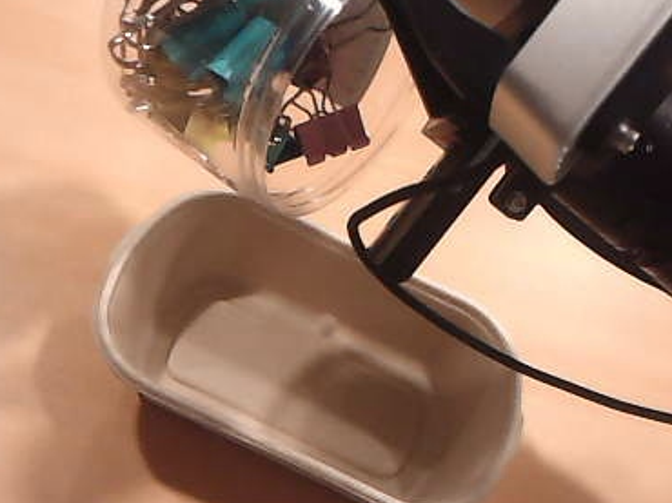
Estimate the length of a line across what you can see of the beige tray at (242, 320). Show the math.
Real size ≈ 18.8 cm
Edge pixels: (114, 256), (513, 448)
Size in pixels = √((513 − 114)² + (448 − 256)²) = 443 px
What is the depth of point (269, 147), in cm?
26.1
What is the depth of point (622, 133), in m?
0.20
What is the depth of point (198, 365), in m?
0.39
